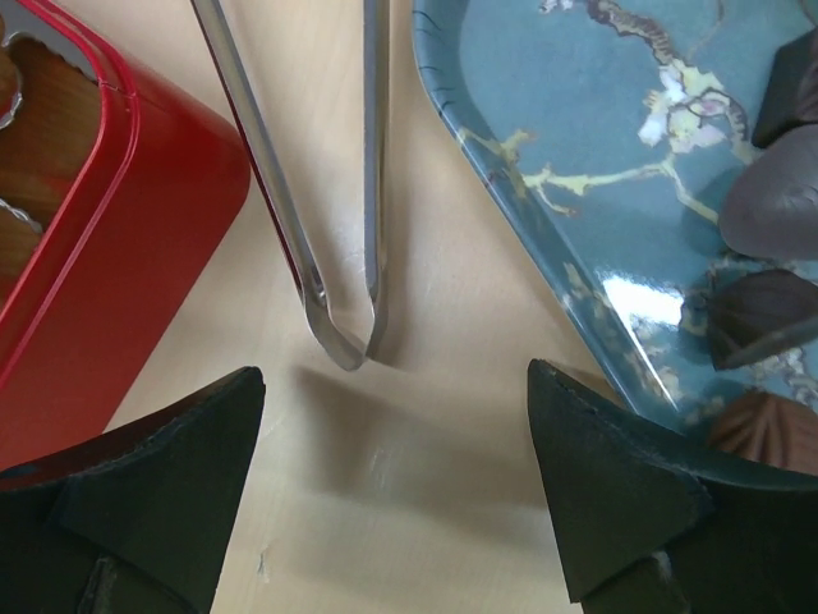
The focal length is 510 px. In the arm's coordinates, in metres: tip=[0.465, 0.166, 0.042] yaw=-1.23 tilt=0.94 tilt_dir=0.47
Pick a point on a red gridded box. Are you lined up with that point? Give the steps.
Red gridded box: at (114, 243)
Where the gripper would land if lowered vertically: (400, 373)
Error right in the image ≈ -0.063 m
Error up in the image ≈ 0.035 m
Image right, in the arm's axes = (cos(yaw), sin(yaw)) = (cos(-1.23), sin(-1.23)) = (0.334, -0.942)
Image up, in the arm's axes = (-sin(yaw), cos(yaw)) = (0.942, 0.334)
Move = error right × image right + error up × image up = -0.063 × (0.334, -0.942) + 0.035 × (0.942, 0.334) = (0.012, 0.071) m
Goal = tip + move = (0.465, 0.166) + (0.012, 0.071) = (0.477, 0.237) m
Distance to move = √(0.012² + 0.071²) = 0.072 m
Lined up (within 0.02 m)? 0.072 ≥ 0.02, so no
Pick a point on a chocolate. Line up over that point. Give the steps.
Chocolate: at (761, 314)
Where the gripper would land if lowered vertically: (400, 373)
Error right in the image ≈ 0.090 m
Error up in the image ≈ 0.015 m
Image right, in the arm's axes = (cos(yaw), sin(yaw)) = (cos(-1.23), sin(-1.23)) = (0.334, -0.942)
Image up, in the arm's axes = (-sin(yaw), cos(yaw)) = (0.942, 0.334)
Move = error right × image right + error up × image up = 0.090 × (0.334, -0.942) + 0.015 × (0.942, 0.334) = (0.044, -0.080) m
Goal = tip + move = (0.465, 0.166) + (0.044, -0.080) = (0.509, 0.086) m
Distance to move = √(0.044² + (-0.080)²) = 0.091 m
Lined up already (within 0.02 m)? 0.091 ≥ 0.02, so no
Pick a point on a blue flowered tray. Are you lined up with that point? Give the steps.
Blue flowered tray: at (577, 140)
Where the gripper would land if lowered vertically: (400, 373)
Error right in the image ≈ 0.054 m
Error up in the image ≈ 0.066 m
Image right, in the arm's axes = (cos(yaw), sin(yaw)) = (cos(-1.23), sin(-1.23)) = (0.334, -0.942)
Image up, in the arm's axes = (-sin(yaw), cos(yaw)) = (0.942, 0.334)
Move = error right × image right + error up × image up = 0.054 × (0.334, -0.942) + 0.066 × (0.942, 0.334) = (0.080, -0.029) m
Goal = tip + move = (0.465, 0.166) + (0.080, -0.029) = (0.545, 0.137) m
Distance to move = √(0.080² + (-0.029)²) = 0.085 m
Lined up (within 0.02 m)? 0.085 ≥ 0.02, so no
